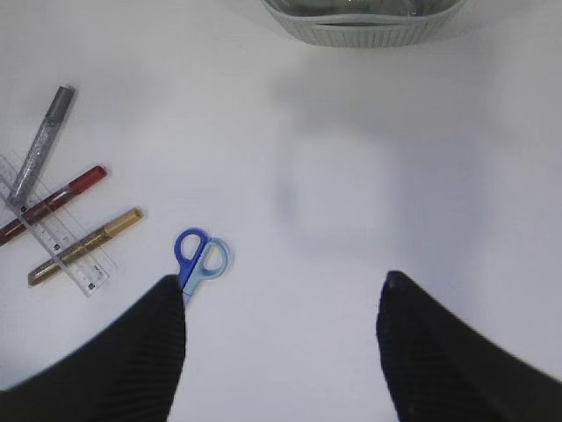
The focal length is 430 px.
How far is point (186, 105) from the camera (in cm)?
40.2
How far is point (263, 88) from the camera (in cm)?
38.8
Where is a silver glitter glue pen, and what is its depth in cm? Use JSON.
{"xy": [26, 179], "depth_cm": 42.1}
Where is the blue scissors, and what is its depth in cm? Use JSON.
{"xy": [194, 272], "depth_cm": 39.0}
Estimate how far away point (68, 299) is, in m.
0.421
